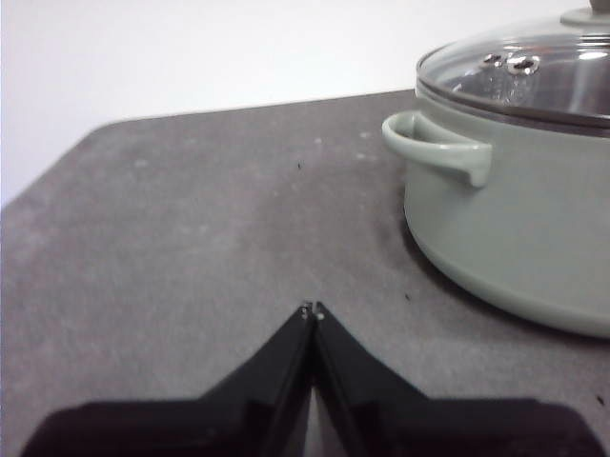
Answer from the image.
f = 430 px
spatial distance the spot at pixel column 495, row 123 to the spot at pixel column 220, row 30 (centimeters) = 60.6
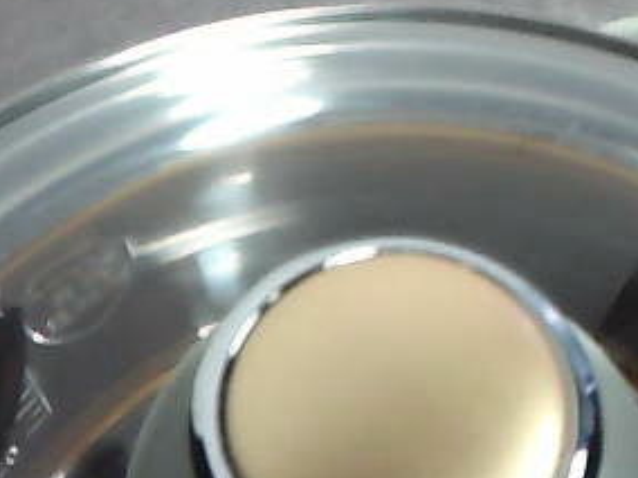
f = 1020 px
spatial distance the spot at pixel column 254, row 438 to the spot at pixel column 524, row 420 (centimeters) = 3.0
